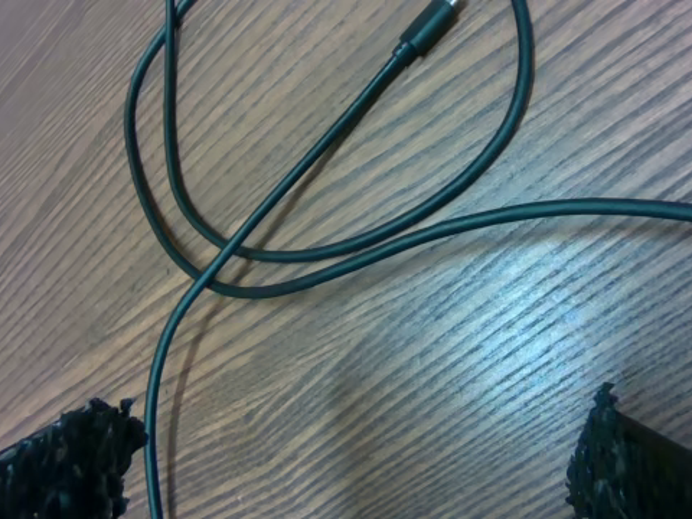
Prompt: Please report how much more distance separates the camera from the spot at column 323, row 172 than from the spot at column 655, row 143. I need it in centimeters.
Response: 5.3cm

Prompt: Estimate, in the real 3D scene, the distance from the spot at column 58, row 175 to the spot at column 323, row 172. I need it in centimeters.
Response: 18.1cm

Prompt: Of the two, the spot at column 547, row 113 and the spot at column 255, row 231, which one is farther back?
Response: the spot at column 255, row 231

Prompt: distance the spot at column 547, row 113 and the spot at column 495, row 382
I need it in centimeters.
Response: 9.0cm

